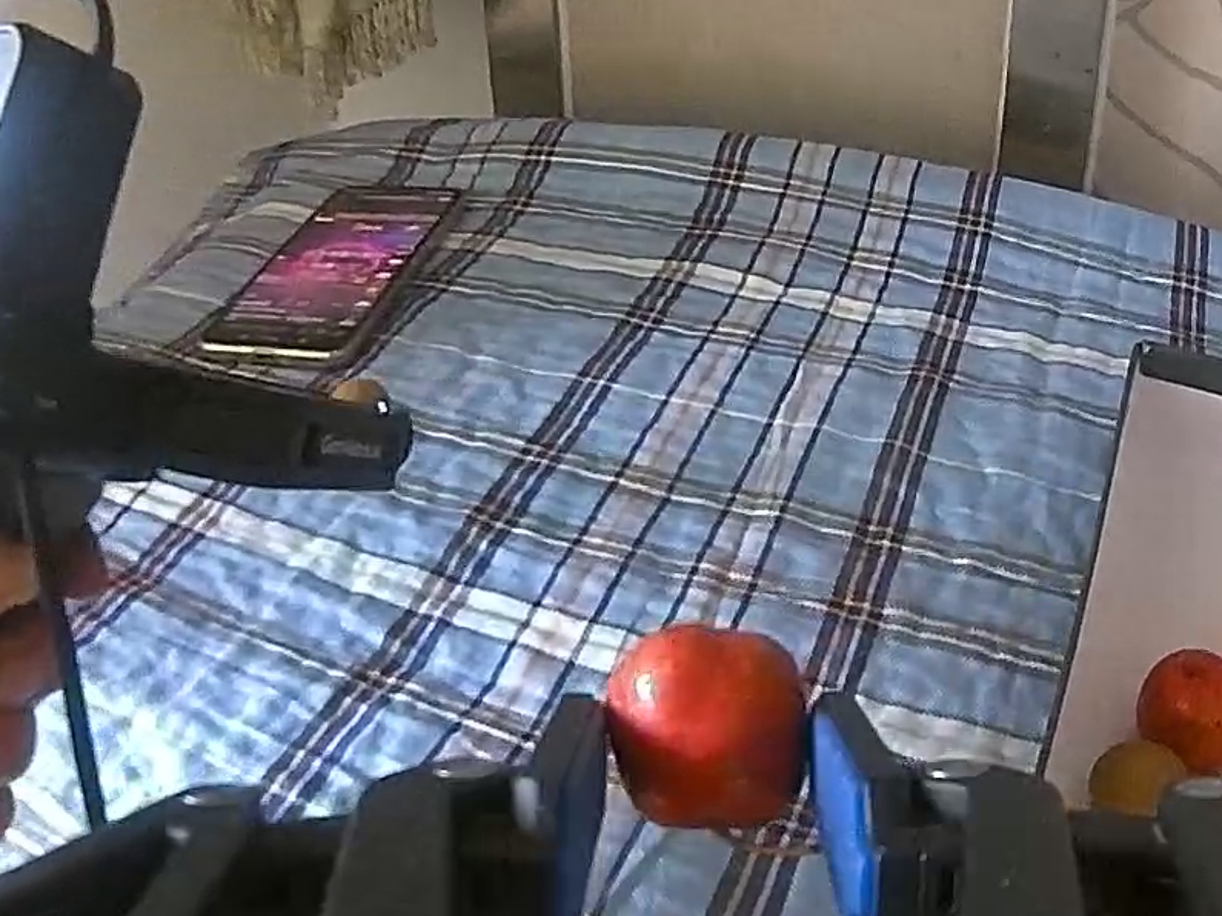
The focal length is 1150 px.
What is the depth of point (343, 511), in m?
0.39
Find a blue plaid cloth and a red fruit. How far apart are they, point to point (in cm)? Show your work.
Blue plaid cloth: at (804, 394), depth ~ 44.3 cm
Red fruit: at (701, 706), depth ~ 13.2 cm
Difference across the image ~ 6.4 cm
Depth difference = 44.3 - 13.2 = 31.1 cm
Distance = sqrt(difference across the image**2 + depth difference**2) = sqrt(6.4**2 + 31.1**2) = 31.8 cm
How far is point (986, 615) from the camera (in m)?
0.35
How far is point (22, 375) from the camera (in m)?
0.17
